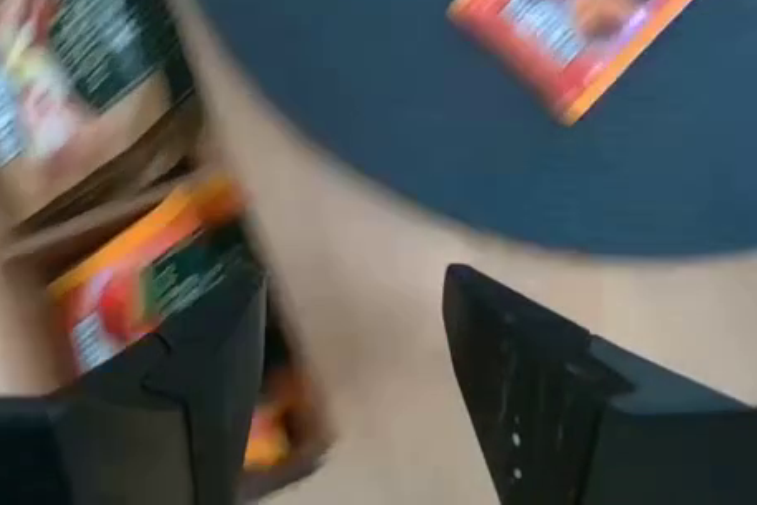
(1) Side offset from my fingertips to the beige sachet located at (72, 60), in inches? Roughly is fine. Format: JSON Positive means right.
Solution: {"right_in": -3}
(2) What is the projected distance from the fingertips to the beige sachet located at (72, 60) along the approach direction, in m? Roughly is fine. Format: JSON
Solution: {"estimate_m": 0.05}
